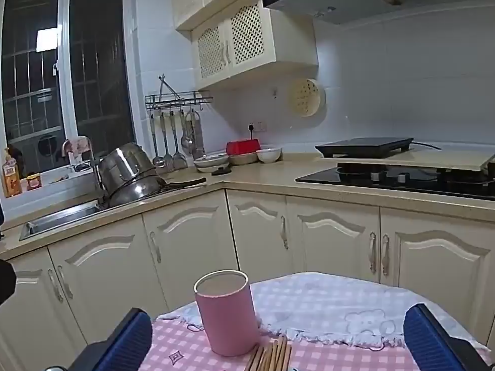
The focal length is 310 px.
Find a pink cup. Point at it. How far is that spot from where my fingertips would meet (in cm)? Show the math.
Where the fingertips would meet: pixel (281, 306), depth ~ 12.9 cm
Pink cup: pixel (224, 300), depth ~ 40.7 cm
Ahead = object depth - fingertip depth = 40.7 - 12.9 = 27.8 cm
Right of the fingertips ~ -7.5 cm
Down from the fingertips ~ 7.1 cm
Total distance = sqrt(ahead**2 + right**2 + down**2) = sqrt(27.8**2 + (-7.5)**2 + 7.1**2) = 29.7 cm
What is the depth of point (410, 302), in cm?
49.3
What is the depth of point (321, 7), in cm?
114.1
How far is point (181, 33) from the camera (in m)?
1.727
